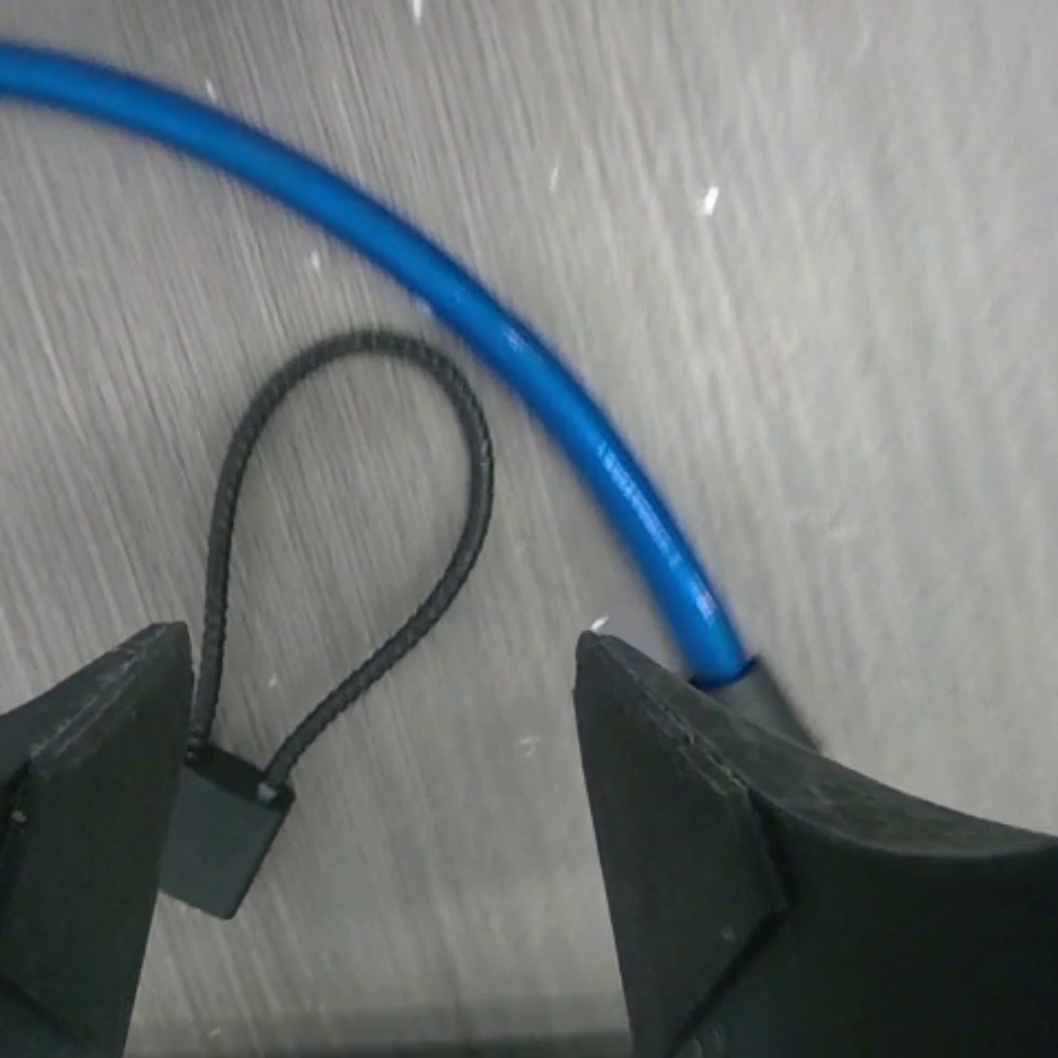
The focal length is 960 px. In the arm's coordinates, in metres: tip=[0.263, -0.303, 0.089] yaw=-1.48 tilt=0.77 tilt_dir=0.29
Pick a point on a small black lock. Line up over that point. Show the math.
Small black lock: pixel (219, 834)
Spot straight below the gripper: (436, 576)
Offset right in the image ~ -0.049 m
Offset up in the image ~ -0.059 m
Image right, in the arm's axes = (cos(yaw), sin(yaw)) = (cos(-1.48), sin(-1.48)) = (0.091, -0.996)
Image up, in the arm's axes = (-sin(yaw), cos(yaw)) = (0.996, 0.091)
Move = offset right * image right + offset up * image up = -0.049 * (0.091, -0.996) + (-0.059) * (0.996, 0.091) = (-0.063, 0.043) m
Goal = tip + move = (0.263, -0.303) + (-0.063, 0.043) = (0.200, -0.260) m
Distance to move = sqrt((-0.063)**2 + 0.043**2) = 0.076 m
Lined up already (within 0.02 m)? 0.076 >= 0.02, so no
